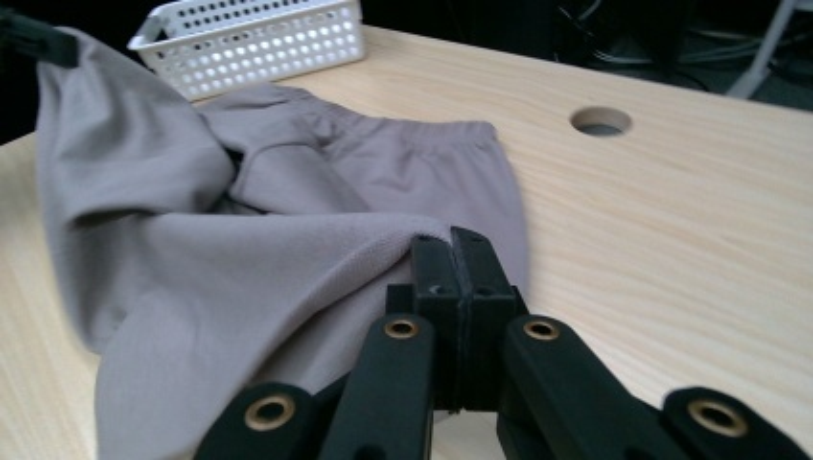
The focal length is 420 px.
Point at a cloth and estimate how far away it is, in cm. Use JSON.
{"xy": [317, 186], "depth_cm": 27.8}
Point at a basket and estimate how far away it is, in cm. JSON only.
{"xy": [219, 45], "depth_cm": 46.6}
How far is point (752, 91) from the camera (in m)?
1.483
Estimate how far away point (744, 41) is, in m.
1.693
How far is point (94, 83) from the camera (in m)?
0.305
